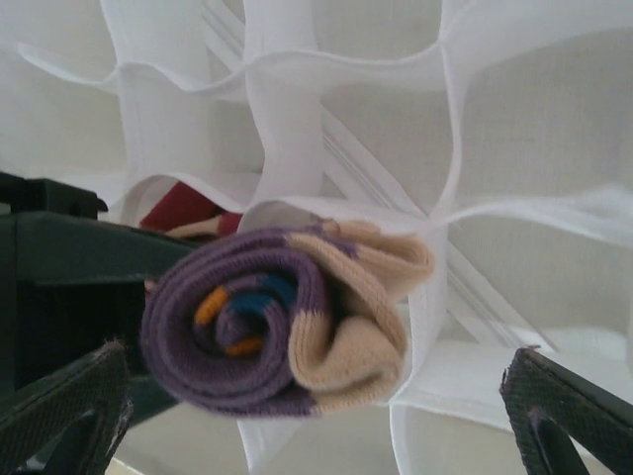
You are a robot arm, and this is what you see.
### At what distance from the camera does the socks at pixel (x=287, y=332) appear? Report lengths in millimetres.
I'd estimate 86 millimetres.

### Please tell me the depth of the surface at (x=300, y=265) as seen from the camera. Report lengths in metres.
Estimated at 0.089 metres.

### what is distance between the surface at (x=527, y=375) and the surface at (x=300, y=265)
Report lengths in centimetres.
Roughly 5.5 centimetres.

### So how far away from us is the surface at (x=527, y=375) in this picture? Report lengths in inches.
Maybe 3.3 inches.

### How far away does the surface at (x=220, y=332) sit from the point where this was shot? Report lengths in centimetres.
Roughly 9.3 centimetres from the viewpoint.

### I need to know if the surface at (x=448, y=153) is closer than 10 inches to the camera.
Yes.

